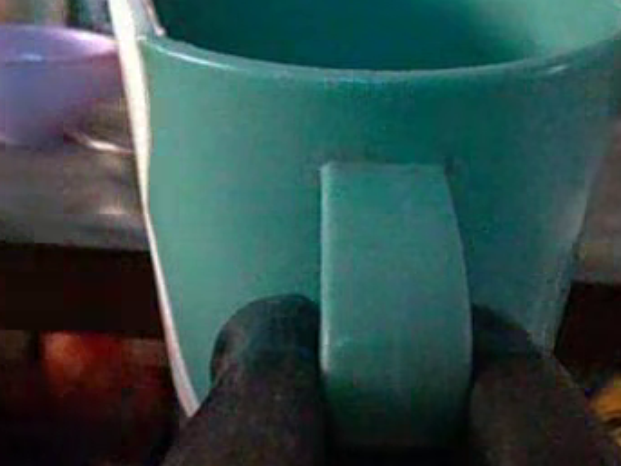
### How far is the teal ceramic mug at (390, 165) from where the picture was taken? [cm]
Its depth is about 8.5 cm.

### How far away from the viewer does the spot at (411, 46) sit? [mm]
It's about 166 mm away.

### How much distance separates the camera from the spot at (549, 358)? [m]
About 0.078 m.

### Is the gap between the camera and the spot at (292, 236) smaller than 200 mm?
yes

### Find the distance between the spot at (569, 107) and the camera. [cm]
About 9.1 cm from the camera.

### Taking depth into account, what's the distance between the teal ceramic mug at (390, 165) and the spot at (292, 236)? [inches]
Straight line: 0.6 in.

